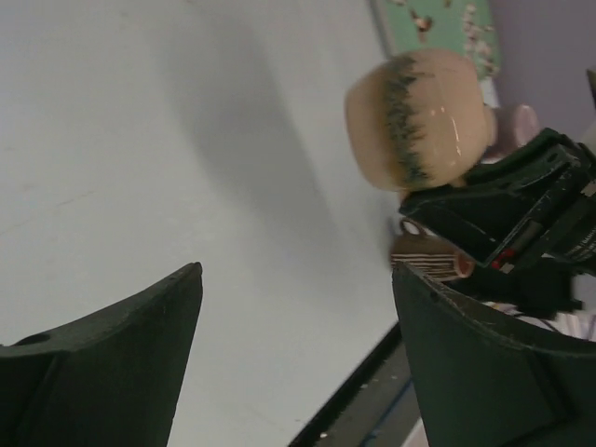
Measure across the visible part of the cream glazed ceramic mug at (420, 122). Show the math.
True size ≈ 9.3 cm
Opposite edges: (410, 52), (430, 187)
Size in pixels = √((430 − 410)² + (187 − 52)²) = 136 px
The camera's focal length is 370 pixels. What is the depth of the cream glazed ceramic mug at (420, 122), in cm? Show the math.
Depth = focal length × true size ÷ size in pixels = 370 × 9.3 ÷ 136 = 25.3 cm
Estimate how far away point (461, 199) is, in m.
0.278
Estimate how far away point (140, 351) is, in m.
0.094
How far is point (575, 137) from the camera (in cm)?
68.1
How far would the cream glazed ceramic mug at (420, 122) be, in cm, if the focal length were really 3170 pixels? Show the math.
Depth = focal length × true size ÷ size in pixels = 3170 × 9.3 ÷ 136 = 216.8 cm
